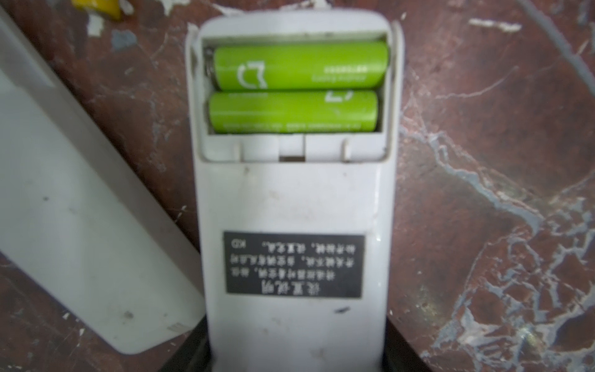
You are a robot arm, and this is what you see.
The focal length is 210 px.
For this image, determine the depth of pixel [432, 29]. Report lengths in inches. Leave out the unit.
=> 2.5
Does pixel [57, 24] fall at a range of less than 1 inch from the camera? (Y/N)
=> N.
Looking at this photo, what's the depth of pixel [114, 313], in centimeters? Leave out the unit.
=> 8.1
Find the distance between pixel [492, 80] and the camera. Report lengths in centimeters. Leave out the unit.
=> 6.6
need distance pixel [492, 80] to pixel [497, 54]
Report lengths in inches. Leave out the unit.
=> 0.3
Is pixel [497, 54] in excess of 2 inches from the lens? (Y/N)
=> Y.
